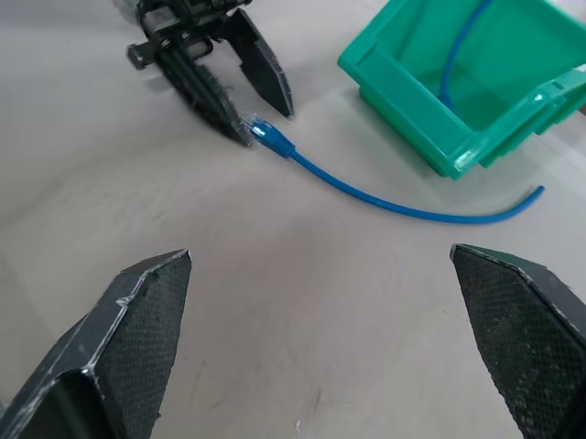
Question: From the camera's point of view, is the spot at [133, 335] or the spot at [502, 193] farther away?
Answer: the spot at [502, 193]

Question: Work out how far the spot at [135, 323] is from the camera's viewpoint. Report lengths in cm.
Answer: around 6.8 cm

Question: Check which of the spot at [365, 147] and the spot at [135, 328] is farther from the camera.
Answer: the spot at [365, 147]

